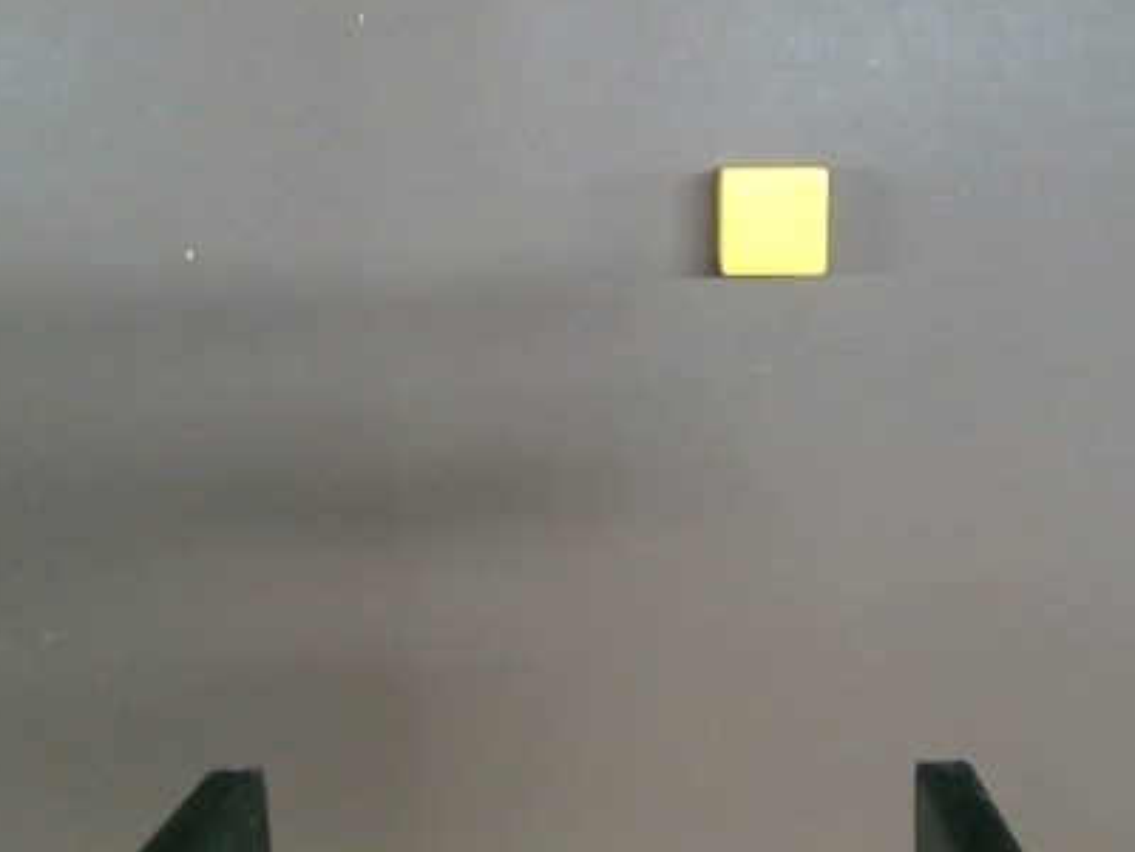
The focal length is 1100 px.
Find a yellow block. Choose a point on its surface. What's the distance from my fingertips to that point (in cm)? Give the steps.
Where the fingertips would meet: pixel (593, 782), depth ≈ 16.4 cm
Yellow block: pixel (776, 205), depth ≈ 51.6 cm
Ahead = object depth - fingertip depth = 51.6 - 16.4 = 35.2 cm
Right of the fingertips ≈ 6.3 cm
Down from the fingertips ≈ -14.2 cm
Distance = sqrt(ahead^2 + right^2 + down^2) = sqrt(35.2^2 + 6.3^2 + (-14.2)^2) = 38.5 cm
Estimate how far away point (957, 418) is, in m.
0.58
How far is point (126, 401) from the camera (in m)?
0.59
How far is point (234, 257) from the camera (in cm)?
57.0
